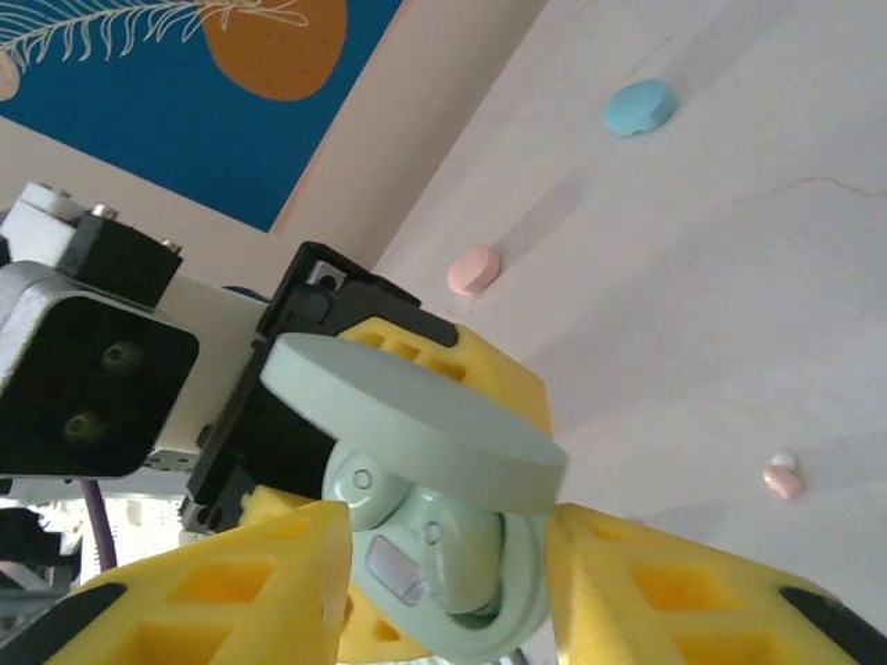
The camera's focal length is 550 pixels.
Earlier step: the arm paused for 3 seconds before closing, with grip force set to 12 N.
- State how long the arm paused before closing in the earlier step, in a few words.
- 3 seconds
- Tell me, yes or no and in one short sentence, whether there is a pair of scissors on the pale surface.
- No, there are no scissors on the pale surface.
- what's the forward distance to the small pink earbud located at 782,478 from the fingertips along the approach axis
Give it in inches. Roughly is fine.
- around 8 inches
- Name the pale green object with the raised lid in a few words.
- An open earbud case
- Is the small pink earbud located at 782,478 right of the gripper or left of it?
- right
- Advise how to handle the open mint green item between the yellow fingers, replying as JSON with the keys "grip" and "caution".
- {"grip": "gentle but steady, on the sides of the base", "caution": "keep it upright and avoid forcing the lid's hinge"}
